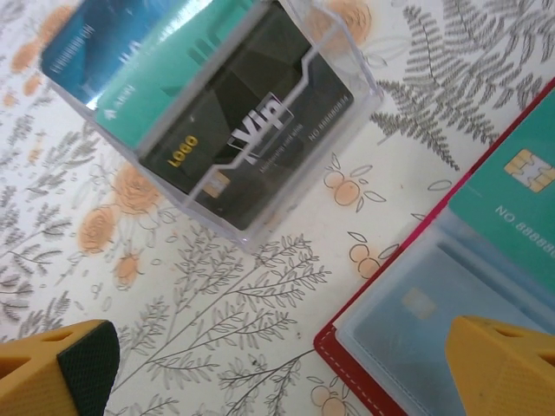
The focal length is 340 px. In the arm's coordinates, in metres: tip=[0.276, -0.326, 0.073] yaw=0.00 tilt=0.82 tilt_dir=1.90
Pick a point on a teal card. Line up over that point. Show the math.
Teal card: at (512, 195)
Where the gripper would land: (327, 329)
Offset right in the image ≈ 0.068 m
Offset up in the image ≈ 0.039 m
Image right, in the arm's axes = (cos(yaw), sin(yaw)) = (cos(0.00), sin(0.00)) = (1.000, 0.000)
Image up, in the arm's axes = (-sin(yaw), cos(yaw)) = (0.000, 1.000)
Move = offset right * image right + offset up * image up = 0.068 * (1.000, 0.000) + 0.039 * (0.000, 1.000) = (0.068, 0.039) m
Goal = tip + move = (0.276, -0.326) + (0.068, 0.039) = (0.344, -0.287) m
Distance to move = sqrt(0.068^2 + 0.039^2) = 0.078 m
Lined up before the move (within 0.02 m)? 0.078 >= 0.02, so no
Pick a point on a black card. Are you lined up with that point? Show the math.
Black card: at (249, 136)
Where the gripper would land: (327, 329)
Offset right in the image ≈ -0.024 m
Offset up in the image ≈ 0.082 m
Image right, in the arm's axes = (cos(yaw), sin(yaw)) = (cos(0.00), sin(0.00)) = (1.000, 0.000)
Image up, in the arm's axes = (-sin(yaw), cos(yaw)) = (0.000, 1.000)
Move = offset right * image right + offset up * image up = -0.024 * (1.000, 0.000) + 0.082 * (0.000, 1.000) = (-0.024, 0.082) m
Goal = tip + move = (0.276, -0.326) + (-0.024, 0.082) = (0.252, -0.244) m
Distance to move = sqrt((-0.024)^2 + 0.082^2) = 0.085 m
Lined up (within 0.02 m)? 0.085 >= 0.02, so no
